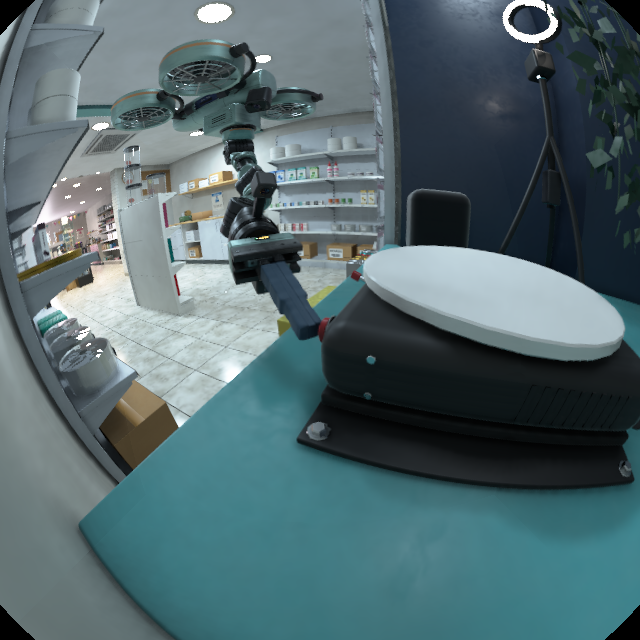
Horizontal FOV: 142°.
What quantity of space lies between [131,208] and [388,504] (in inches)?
127.17

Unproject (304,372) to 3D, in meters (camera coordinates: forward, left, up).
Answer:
(0.254, 0.015, -0.052)

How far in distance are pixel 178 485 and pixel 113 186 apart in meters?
6.36

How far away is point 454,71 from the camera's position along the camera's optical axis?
49.7 centimetres

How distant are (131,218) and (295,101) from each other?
99.78 inches

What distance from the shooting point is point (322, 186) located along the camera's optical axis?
12.104ft

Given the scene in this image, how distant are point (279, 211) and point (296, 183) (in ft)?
1.98

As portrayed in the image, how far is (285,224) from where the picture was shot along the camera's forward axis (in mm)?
3922

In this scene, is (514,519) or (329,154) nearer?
(514,519)

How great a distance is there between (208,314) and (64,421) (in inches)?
80.49

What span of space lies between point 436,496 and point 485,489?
0.04 m

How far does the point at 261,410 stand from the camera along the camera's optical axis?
0.678ft

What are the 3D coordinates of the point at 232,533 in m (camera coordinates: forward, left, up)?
(0.108, 0.051, -0.125)

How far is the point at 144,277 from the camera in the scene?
249.3cm

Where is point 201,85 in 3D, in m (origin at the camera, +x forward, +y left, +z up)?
(0.511, 0.373, 0.738)

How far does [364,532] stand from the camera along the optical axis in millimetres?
110

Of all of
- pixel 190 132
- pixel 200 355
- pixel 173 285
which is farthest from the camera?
pixel 190 132

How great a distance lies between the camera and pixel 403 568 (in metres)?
0.09

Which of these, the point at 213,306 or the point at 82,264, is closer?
the point at 82,264

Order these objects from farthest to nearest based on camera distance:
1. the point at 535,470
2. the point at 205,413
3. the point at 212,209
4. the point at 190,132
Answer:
the point at 212,209 > the point at 190,132 > the point at 205,413 > the point at 535,470

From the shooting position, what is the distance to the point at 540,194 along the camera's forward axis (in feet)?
1.87

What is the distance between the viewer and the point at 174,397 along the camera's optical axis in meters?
1.35

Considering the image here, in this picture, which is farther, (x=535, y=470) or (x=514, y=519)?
(x=535, y=470)
